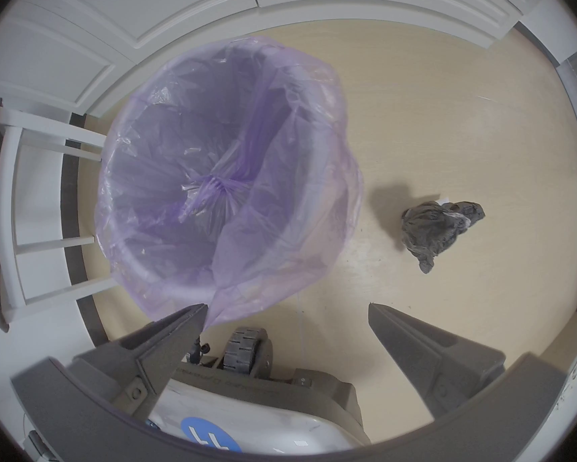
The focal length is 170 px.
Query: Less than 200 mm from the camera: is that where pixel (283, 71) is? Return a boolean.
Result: True
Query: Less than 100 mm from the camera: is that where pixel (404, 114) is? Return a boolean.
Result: False
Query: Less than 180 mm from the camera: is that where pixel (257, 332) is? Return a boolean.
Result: False
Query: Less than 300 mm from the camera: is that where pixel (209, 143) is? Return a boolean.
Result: True
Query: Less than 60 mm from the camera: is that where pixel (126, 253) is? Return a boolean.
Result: False
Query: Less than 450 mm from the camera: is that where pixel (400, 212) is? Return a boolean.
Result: True
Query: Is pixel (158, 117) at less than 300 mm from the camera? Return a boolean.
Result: True
